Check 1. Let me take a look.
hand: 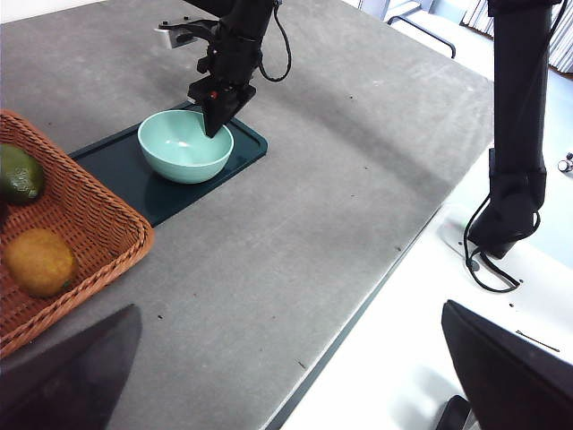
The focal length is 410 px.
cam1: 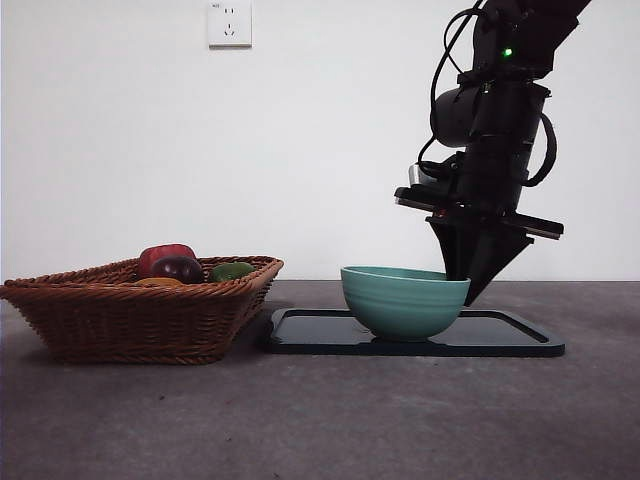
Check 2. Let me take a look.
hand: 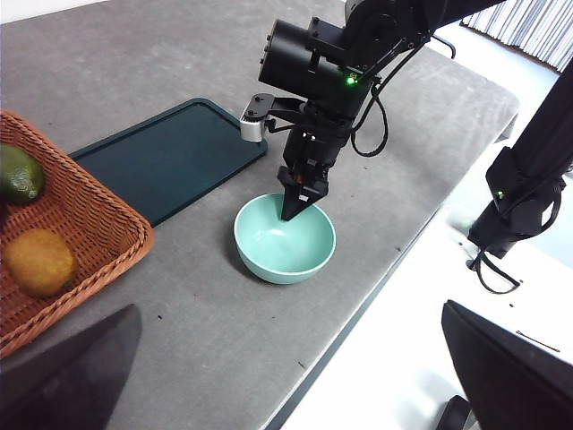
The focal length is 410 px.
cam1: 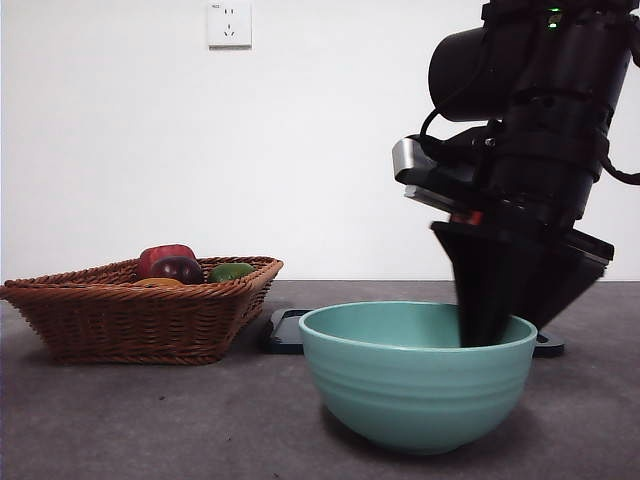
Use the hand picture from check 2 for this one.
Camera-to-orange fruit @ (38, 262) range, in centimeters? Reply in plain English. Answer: 38.9 cm or so.
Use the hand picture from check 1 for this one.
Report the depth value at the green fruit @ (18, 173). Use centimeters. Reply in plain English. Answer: About 44.9 cm from the camera.
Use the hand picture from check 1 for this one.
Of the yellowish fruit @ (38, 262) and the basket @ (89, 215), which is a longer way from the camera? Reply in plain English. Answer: My answer is the basket.
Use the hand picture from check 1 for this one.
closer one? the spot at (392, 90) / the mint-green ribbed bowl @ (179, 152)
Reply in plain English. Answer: I'd say the mint-green ribbed bowl @ (179, 152).
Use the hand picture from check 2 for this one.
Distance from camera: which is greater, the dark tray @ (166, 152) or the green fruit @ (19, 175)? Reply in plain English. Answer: The dark tray sits farther back.
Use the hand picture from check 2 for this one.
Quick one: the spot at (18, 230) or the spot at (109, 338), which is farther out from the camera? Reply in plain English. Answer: The spot at (18, 230), it's more distant.
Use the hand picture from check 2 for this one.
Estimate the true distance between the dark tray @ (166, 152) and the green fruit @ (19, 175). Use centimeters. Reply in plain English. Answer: Looks like 19.1 cm.
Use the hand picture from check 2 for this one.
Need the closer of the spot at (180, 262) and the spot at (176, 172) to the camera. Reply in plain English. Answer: The spot at (180, 262), it seems.
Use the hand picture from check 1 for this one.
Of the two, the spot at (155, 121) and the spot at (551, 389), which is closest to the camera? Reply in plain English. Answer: The nearer one is the spot at (551, 389).
